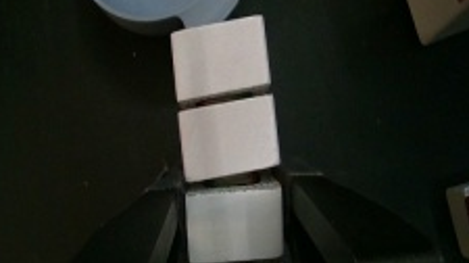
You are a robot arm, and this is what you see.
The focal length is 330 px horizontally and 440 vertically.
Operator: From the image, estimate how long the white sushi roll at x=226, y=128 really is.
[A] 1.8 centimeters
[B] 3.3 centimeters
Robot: B
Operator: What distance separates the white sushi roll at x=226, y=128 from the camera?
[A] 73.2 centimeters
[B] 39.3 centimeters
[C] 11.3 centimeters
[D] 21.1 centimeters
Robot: C
